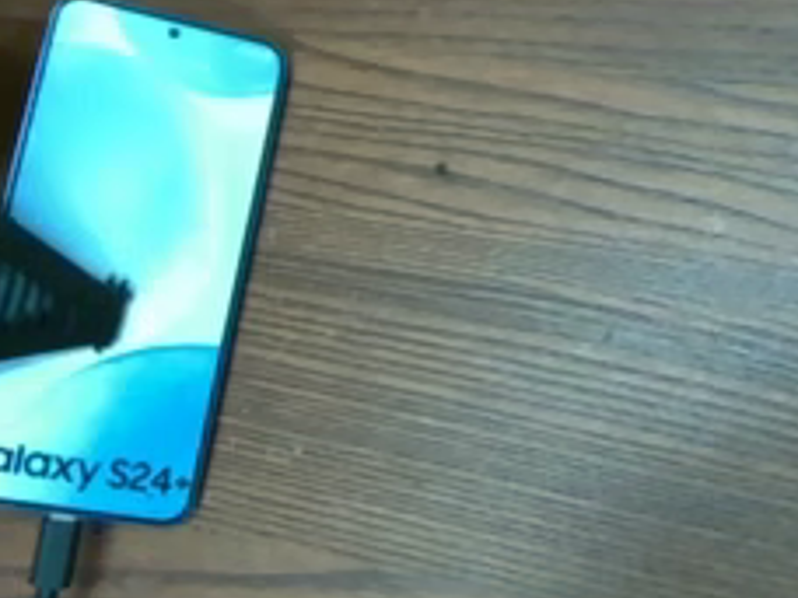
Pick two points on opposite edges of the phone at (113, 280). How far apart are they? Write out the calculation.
Real size ≈ 16.1 cm
Endpoints: (63, 513), (171, 17)
Size in pixels = √((171 - 63)² + (513 - 17)²) = 508 px
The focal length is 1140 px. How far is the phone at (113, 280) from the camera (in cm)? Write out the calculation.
Depth = focal length · real size / size in pixels = 1140 · 16.1 / 508 = 36.1 cm
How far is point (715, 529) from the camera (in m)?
0.328
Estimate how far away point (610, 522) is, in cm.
33.4
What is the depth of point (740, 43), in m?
0.354
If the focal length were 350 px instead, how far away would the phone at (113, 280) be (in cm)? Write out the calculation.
Depth = focal length · real size / size in pixels = 350 · 16.1 / 508 = 11.1 cm
